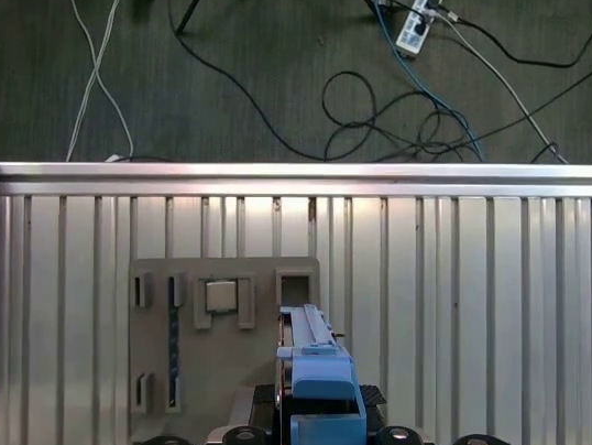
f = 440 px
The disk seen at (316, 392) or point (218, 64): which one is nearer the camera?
The disk seen at (316, 392).
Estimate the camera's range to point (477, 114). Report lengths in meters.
About 1.38 m.
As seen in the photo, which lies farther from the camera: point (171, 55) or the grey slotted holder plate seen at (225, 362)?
Point (171, 55).
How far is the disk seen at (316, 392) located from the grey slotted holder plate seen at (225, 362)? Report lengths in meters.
About 0.37 m.
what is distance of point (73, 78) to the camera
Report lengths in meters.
About 1.35 m.
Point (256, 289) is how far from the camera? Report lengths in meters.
About 0.47 m.
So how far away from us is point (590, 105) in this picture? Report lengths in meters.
About 1.40 m.
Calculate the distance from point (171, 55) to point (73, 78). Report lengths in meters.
About 0.31 m.
